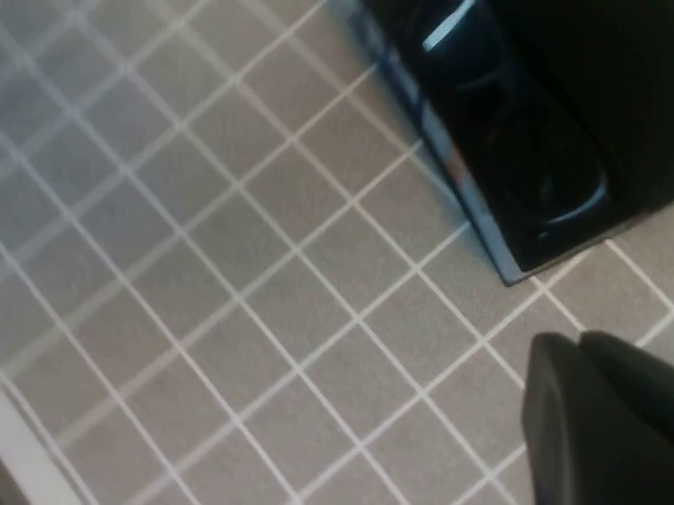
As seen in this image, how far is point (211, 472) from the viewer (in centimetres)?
31.2

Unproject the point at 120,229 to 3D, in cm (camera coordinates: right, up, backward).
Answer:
(-11.0, 1.6, -33.7)

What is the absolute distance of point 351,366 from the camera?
31.5cm

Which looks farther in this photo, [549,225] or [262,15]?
[262,15]

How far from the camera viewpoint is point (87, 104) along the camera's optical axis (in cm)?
35.2

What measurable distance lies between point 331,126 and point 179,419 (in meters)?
0.17

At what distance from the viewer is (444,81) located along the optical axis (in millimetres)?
308

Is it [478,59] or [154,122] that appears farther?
[154,122]

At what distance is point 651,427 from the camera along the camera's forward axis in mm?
84

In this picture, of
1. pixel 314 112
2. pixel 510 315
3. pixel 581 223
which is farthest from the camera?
pixel 314 112

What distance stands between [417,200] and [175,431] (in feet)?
0.56

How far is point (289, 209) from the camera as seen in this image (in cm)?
33.2

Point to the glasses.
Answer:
[547, 158]

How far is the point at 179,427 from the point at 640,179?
0.25 m

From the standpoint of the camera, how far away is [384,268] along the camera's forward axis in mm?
322

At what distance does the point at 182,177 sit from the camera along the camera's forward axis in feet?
1.11

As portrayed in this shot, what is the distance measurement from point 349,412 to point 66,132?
8.45 inches

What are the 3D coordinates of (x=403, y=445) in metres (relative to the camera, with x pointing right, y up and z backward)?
(0.036, -0.090, -0.307)
